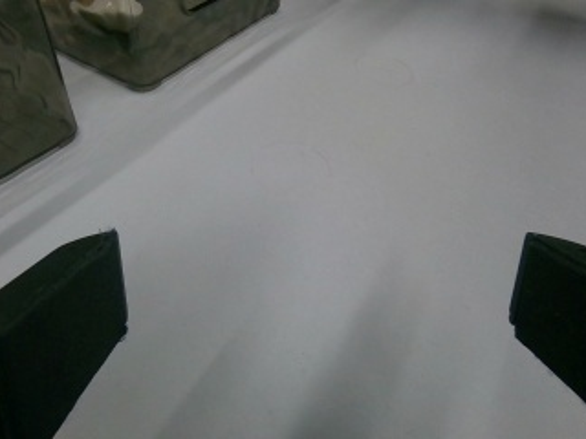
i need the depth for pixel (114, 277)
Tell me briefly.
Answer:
It's about 76 mm away.
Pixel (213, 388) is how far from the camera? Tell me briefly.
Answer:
Depth: 127 mm.
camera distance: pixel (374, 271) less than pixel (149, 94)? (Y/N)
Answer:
Y
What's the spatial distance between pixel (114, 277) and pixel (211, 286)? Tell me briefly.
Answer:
That's roughly 75 mm.
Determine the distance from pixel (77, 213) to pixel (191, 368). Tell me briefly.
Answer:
It's about 82 mm.
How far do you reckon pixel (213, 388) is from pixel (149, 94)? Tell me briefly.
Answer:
Looks like 161 mm.
